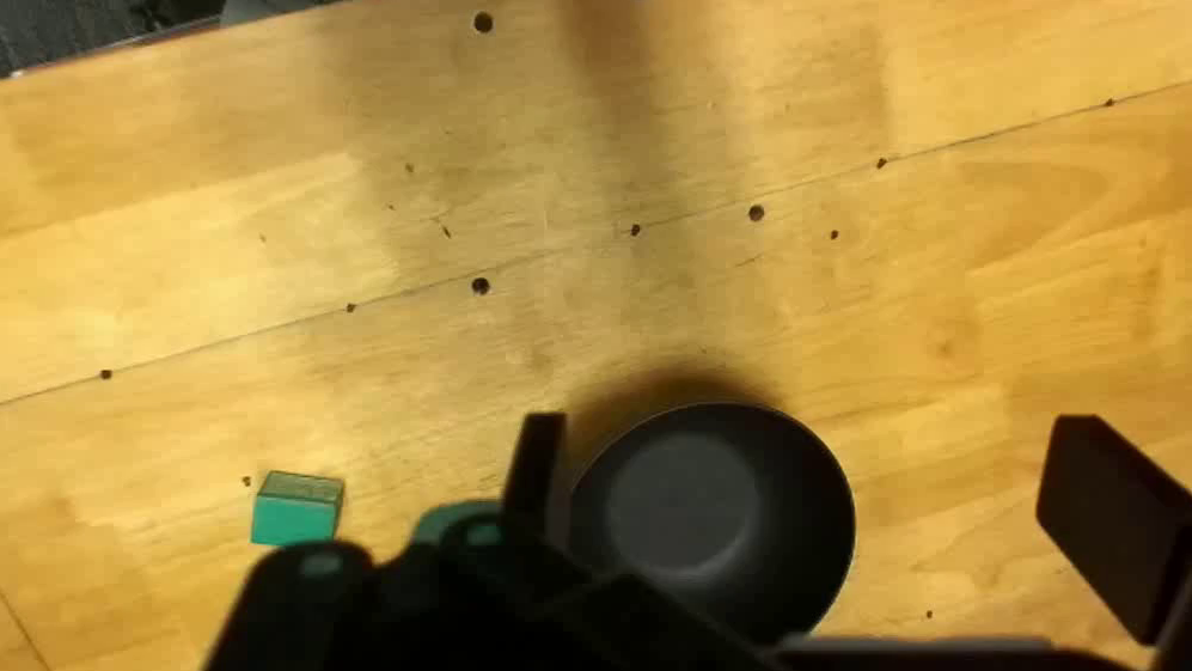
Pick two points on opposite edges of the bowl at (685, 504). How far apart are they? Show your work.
True size ≈ 15.7 cm
Edge pixels: (603, 451), (850, 565)
Size in pixels = √((850 - 603)² + (565 - 451)²) = 272 px
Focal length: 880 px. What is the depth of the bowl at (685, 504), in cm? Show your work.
Distance = focal length · true size / size in pixels = 880 · 15.7 / 272 = 50.8 cm
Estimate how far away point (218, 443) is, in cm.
47.0
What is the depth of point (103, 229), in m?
0.44
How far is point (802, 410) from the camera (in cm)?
52.1
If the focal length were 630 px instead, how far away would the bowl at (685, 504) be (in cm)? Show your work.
Distance = focal length · true size / size in pixels = 630 · 15.7 / 272 = 36.4 cm
